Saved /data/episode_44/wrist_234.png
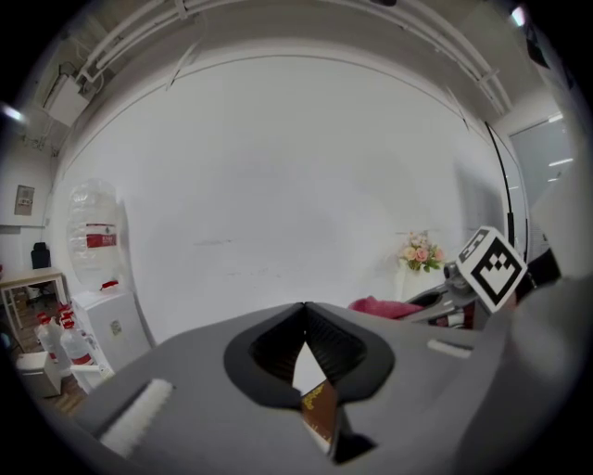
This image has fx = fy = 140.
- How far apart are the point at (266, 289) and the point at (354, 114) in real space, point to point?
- Around 81.5 cm
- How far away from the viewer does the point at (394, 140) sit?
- Around 48.7 cm
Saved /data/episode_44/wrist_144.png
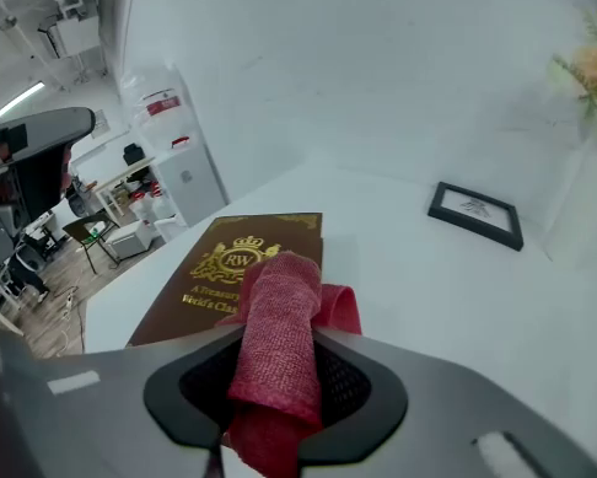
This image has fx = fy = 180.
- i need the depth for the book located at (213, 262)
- Around 17.8 cm
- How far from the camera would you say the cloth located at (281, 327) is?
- Around 8.0 cm
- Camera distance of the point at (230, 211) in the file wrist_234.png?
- Around 45.5 cm
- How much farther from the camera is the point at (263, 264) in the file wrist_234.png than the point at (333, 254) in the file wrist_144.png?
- 23.6 cm
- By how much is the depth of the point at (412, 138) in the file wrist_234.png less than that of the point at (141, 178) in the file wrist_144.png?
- 238.6 cm
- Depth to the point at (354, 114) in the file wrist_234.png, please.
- Around 47.7 cm
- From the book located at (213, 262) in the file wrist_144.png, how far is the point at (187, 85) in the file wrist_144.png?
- Around 100.0 cm
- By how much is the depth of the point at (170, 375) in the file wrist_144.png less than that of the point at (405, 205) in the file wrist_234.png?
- 44.9 cm
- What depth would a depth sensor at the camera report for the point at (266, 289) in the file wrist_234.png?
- Around 46.4 cm
